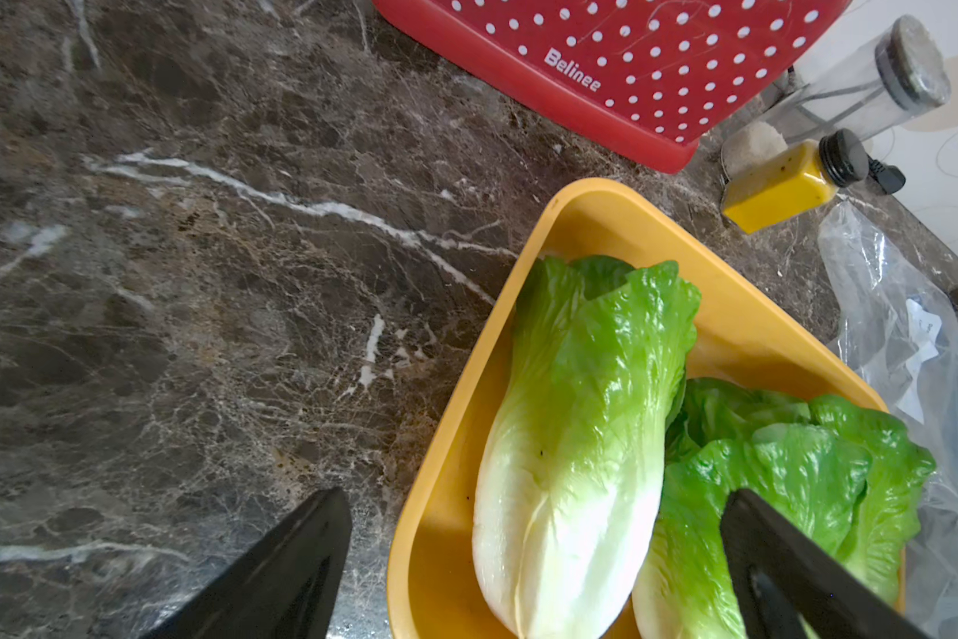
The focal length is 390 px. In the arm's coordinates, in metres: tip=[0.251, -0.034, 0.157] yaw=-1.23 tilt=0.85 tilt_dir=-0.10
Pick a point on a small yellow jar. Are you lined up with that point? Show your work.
Small yellow jar: at (791, 184)
Spot straight below the gripper: (420, 452)
Offset right in the picture ≈ 0.279 m
Offset up in the picture ≈ 0.194 m
Picture right, in the arm's axes = (cos(yaw), sin(yaw)) = (cos(-1.23), sin(-1.23)) = (0.334, -0.942)
Picture up, in the arm's axes = (-sin(yaw), cos(yaw)) = (0.942, 0.334)
Move = offset right × picture right + offset up × picture up = 0.279 × (0.334, -0.942) + 0.194 × (0.942, 0.334) = (0.276, -0.198) m
Target = tip + move = (0.251, -0.034) + (0.276, -0.198) = (0.527, -0.232) m
Length of the move = √(0.276² + (-0.198)²) = 0.340 m
Lined up (within 0.02 m)? 0.340 ≥ 0.02, so no
